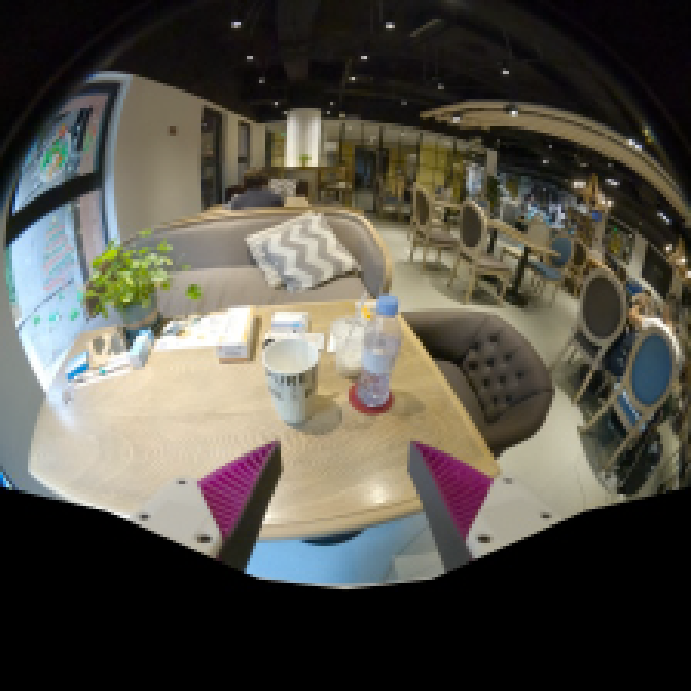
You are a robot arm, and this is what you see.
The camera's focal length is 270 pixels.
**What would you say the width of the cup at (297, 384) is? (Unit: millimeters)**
72

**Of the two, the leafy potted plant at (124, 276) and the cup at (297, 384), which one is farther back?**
leafy potted plant

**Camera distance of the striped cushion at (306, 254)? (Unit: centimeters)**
133.0

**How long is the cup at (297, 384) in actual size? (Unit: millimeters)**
140

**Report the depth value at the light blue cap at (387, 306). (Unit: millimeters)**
393

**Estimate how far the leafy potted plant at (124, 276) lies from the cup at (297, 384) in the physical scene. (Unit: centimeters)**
55.4

